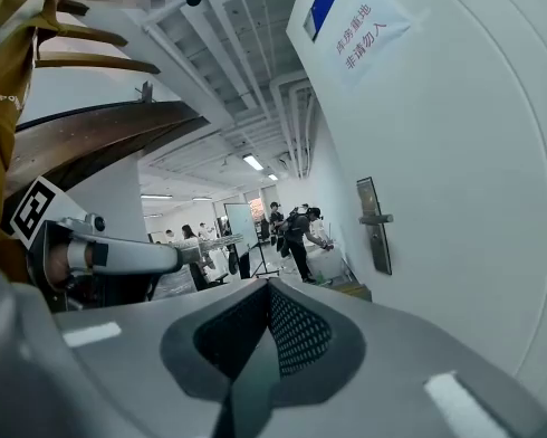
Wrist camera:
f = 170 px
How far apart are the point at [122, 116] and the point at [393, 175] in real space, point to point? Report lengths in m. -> 1.356 m
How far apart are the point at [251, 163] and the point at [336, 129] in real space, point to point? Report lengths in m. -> 3.140 m
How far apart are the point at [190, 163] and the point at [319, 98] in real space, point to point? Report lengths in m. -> 3.197 m
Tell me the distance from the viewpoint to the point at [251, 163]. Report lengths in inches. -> 137.7 in
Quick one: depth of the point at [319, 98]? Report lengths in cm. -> 58.3 cm
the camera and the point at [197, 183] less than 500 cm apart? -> yes
